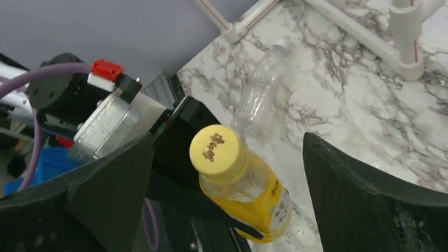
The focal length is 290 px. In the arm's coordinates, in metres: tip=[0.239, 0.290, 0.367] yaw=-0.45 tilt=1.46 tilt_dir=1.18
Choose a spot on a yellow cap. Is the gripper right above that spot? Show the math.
Yellow cap: pixel (218, 156)
Where the gripper would land: (238, 147)
Error right in the image ~ -0.011 m
Error up in the image ~ -0.003 m
Image right, in the arm's axes = (cos(yaw), sin(yaw)) = (cos(-0.45), sin(-0.45)) = (0.900, -0.435)
Image up, in the arm's axes = (-sin(yaw), cos(yaw)) = (0.435, 0.900)
Move = error right * image right + error up * image up = -0.011 * (0.900, -0.435) + (-0.003) * (0.435, 0.900) = (-0.011, 0.002) m
Goal = tip + move = (0.239, 0.290) + (-0.011, 0.002) = (0.228, 0.292) m
Length of the move = sqrt((-0.011)**2 + 0.002**2) = 0.011 m
Lined up (within 0.02 m)? 0.011 < 0.02, so yes
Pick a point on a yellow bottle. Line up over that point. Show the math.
Yellow bottle: pixel (236, 178)
Where the gripper would land: (238, 147)
Error right in the image ~ -0.010 m
Error up in the image ~ -0.011 m
Image right, in the arm's axes = (cos(yaw), sin(yaw)) = (cos(-0.45), sin(-0.45)) = (0.900, -0.435)
Image up, in the arm's axes = (-sin(yaw), cos(yaw)) = (0.435, 0.900)
Move = error right * image right + error up * image up = -0.010 * (0.900, -0.435) + (-0.011) * (0.435, 0.900) = (-0.014, -0.006) m
Goal = tip + move = (0.239, 0.290) + (-0.014, -0.006) = (0.225, 0.284) m
Length of the move = sqrt((-0.014)**2 + (-0.006)**2) = 0.015 m
Lined up to begin with (within 0.02 m)? 0.015 < 0.02, so yes
